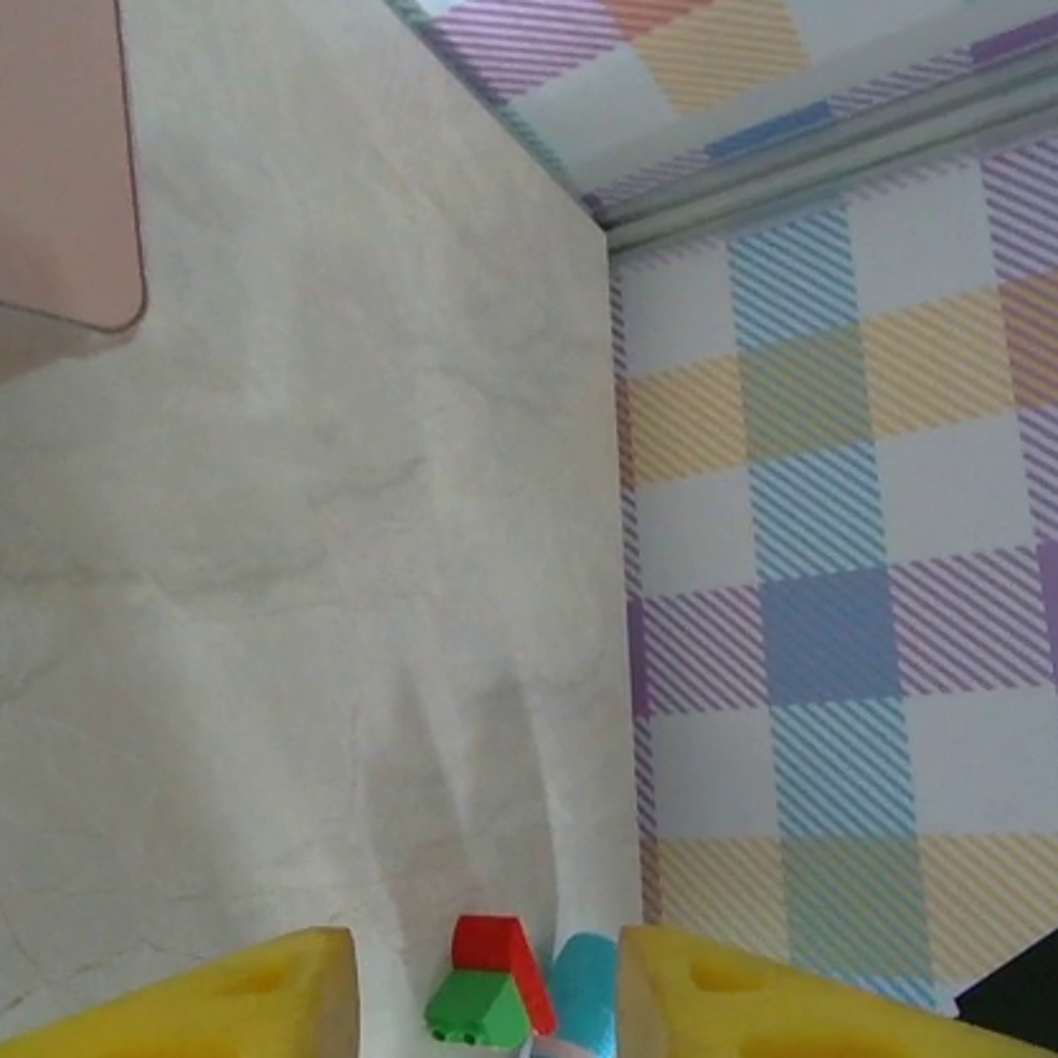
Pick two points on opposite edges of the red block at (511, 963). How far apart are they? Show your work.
Physical size ≈ 5.4 cm
Opposite edges: (458, 919), (547, 994)
Apparent size = sqrt((547 - 458)^2 + (994 - 919)^2) = 116 px
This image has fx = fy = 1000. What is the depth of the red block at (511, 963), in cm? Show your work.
Depth = focal length * physical size / apparent size = 1000 * 5.4 / 116 = 46.6 cm
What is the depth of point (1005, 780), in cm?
60.7
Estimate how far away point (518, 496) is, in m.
0.577
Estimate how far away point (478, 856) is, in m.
0.494
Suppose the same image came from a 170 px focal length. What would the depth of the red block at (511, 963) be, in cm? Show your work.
Depth = focal length * physical size / apparent size = 170 * 5.4 / 116 = 7.9 cm
